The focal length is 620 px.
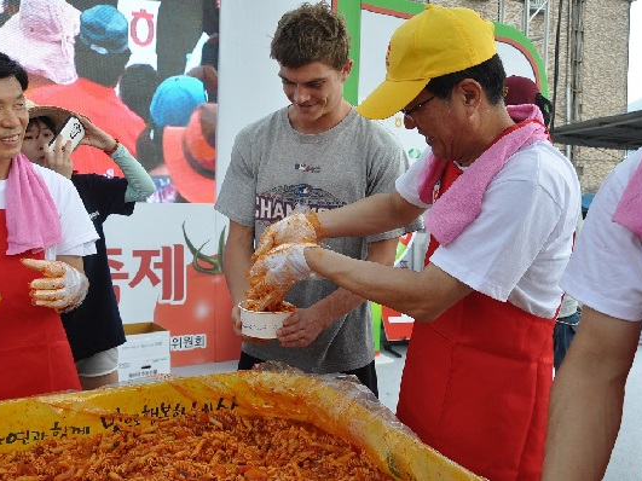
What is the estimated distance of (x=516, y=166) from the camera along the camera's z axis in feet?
4.15

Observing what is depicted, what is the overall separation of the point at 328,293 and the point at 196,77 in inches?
109

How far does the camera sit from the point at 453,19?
127cm

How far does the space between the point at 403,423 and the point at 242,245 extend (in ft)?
2.72

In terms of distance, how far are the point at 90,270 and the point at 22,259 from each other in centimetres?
69

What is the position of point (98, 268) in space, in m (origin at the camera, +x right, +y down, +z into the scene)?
(-0.84, 0.11, 2.35)

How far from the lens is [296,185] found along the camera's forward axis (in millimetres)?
1877

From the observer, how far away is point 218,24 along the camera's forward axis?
4206mm

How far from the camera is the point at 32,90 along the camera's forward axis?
3.63 meters

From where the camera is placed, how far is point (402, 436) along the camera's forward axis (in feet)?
4.05

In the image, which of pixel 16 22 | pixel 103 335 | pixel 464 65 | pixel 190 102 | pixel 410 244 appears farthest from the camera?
pixel 410 244

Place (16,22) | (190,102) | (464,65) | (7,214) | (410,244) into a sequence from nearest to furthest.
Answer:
(464,65), (7,214), (16,22), (190,102), (410,244)

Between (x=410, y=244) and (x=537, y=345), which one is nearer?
(x=537, y=345)

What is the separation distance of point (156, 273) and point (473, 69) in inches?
128

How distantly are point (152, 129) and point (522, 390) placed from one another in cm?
335

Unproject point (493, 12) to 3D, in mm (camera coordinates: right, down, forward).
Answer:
(3526, -4649, 12788)

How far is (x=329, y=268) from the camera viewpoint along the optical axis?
1.46 m

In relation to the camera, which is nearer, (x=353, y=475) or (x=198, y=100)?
(x=353, y=475)

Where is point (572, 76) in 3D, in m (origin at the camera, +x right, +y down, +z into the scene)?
(5.81, -3.78, 14.50)

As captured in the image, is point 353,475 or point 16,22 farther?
point 16,22

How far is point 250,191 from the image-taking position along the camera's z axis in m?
1.96

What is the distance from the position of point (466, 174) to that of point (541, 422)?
1.82 ft

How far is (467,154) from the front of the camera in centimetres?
139
